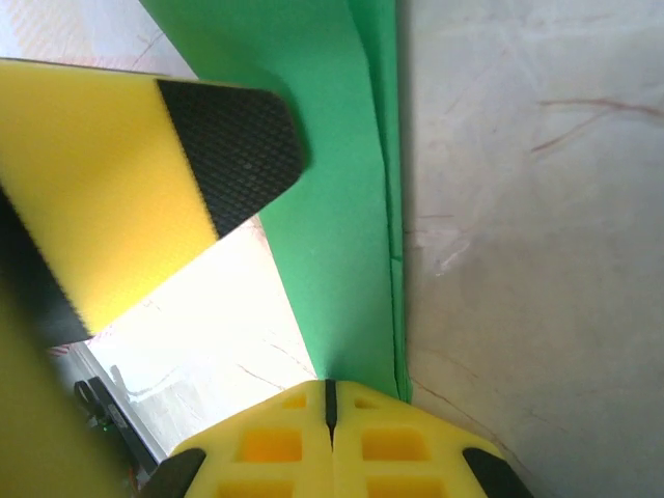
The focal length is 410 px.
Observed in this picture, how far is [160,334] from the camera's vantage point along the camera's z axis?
199 millimetres

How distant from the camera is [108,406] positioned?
42.9cm

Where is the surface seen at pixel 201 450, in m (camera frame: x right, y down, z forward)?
(-0.019, 0.031, 0.062)

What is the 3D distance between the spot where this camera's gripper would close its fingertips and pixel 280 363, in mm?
25

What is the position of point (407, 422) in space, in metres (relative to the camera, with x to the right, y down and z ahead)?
(0.014, 0.030, 0.070)

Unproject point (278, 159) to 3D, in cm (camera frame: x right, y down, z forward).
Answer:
(-0.8, -1.6, 6.9)

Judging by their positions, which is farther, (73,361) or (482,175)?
(73,361)

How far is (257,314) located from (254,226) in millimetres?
28

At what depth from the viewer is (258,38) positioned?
69 mm

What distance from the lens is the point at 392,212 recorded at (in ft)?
0.210

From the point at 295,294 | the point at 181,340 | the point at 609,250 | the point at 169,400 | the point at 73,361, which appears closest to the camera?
the point at 609,250

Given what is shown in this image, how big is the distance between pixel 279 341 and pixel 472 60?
0.083 meters

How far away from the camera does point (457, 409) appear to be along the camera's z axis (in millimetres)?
70

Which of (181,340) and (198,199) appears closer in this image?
(198,199)

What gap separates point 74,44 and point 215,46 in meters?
0.111

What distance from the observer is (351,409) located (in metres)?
0.075

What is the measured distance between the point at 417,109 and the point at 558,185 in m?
0.021

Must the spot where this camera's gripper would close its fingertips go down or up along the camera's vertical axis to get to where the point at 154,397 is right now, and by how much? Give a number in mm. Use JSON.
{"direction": "down", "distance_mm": 61}

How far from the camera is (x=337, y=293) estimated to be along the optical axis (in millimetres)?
79

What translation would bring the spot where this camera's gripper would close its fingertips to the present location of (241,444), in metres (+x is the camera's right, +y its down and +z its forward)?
(-0.015, -0.003, -0.027)

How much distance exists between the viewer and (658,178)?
4.0 centimetres

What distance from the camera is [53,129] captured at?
0.161 ft

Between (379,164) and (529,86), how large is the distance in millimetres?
23

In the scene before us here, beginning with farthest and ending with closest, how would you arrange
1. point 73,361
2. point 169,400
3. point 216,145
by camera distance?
point 73,361, point 169,400, point 216,145

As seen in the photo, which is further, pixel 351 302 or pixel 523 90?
pixel 351 302

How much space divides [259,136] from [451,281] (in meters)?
0.039

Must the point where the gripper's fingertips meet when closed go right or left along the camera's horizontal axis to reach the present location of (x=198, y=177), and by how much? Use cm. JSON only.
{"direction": "left", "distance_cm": 2.2}
